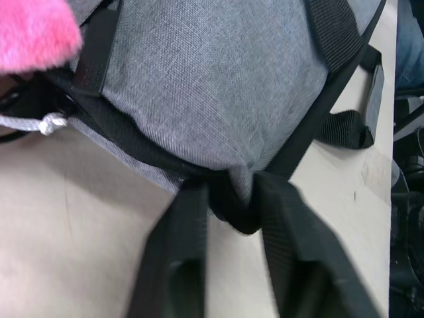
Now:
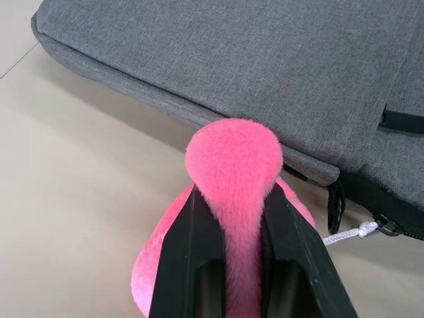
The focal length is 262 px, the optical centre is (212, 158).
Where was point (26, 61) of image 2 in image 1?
out of view
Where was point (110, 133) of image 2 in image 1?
out of view
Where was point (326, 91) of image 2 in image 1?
out of view
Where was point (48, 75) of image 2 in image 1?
out of view
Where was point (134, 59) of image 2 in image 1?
out of view
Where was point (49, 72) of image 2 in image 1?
out of view
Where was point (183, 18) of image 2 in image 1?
out of view
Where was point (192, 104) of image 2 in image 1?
out of view
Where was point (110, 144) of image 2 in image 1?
out of view
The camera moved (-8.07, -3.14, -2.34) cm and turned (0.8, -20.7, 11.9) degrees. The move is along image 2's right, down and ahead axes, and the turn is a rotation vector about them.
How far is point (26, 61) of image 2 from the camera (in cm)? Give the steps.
Match in image 1: out of view, so can't triangulate
Estimated depth ≈ 20.9 cm
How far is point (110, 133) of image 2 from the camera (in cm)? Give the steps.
Match in image 1: out of view, so can't triangulate
Estimated depth ≈ 17.8 cm
